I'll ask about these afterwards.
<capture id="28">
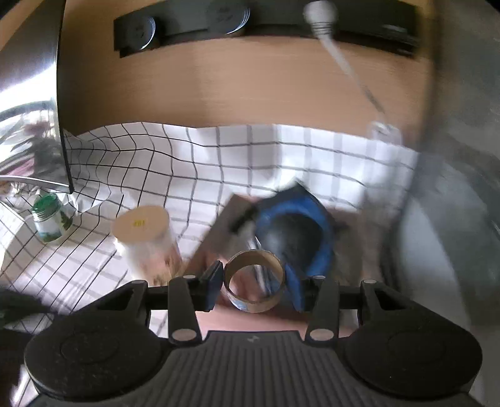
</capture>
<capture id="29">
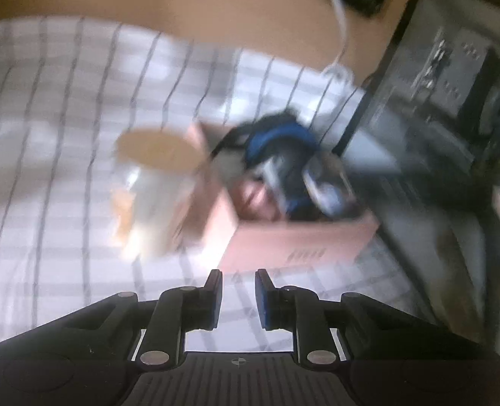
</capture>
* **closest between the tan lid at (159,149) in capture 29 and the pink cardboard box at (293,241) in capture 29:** the tan lid
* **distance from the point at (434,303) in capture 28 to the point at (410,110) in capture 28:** 10 inches
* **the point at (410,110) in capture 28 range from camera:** 10 inches
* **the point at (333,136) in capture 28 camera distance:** 12 inches
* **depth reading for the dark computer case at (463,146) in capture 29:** 11 inches
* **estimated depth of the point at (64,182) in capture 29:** 11 inches
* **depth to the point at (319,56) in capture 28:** 10 inches
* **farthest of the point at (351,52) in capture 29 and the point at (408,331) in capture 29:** the point at (351,52) in capture 29
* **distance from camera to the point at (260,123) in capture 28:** 14 inches
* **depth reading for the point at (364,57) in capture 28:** 9 inches
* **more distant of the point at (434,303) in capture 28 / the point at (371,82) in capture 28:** the point at (371,82) in capture 28
